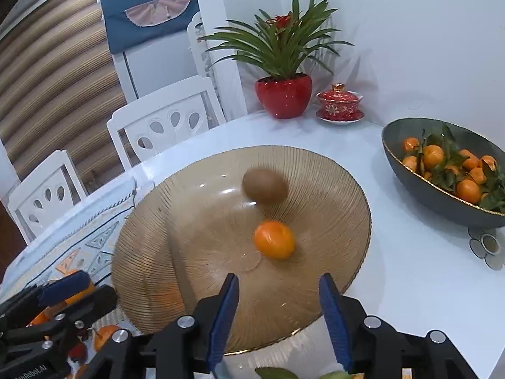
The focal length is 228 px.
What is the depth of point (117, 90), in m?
1.162
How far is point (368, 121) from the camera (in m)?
0.517
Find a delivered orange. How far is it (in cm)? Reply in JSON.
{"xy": [274, 240], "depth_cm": 23.5}
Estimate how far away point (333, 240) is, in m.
0.230
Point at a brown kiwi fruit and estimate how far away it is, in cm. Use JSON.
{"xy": [265, 184], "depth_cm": 28.7}
